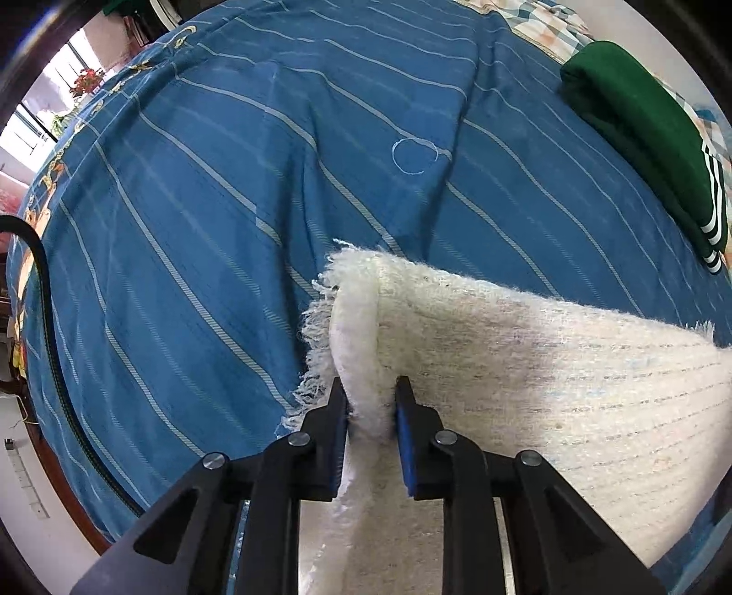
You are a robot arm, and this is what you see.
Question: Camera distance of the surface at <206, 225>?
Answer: I'd say 0.152 m.

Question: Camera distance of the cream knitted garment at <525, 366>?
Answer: It's 0.125 m away.

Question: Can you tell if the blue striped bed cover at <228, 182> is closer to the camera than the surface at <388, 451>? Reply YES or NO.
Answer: NO

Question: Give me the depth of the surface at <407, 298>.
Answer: That's 0.124 m.

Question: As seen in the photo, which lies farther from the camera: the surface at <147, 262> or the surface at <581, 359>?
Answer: The surface at <147, 262> lies farther out.

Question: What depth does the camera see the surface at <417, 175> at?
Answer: That's 0.160 m.

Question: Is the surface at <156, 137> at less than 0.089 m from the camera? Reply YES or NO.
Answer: NO

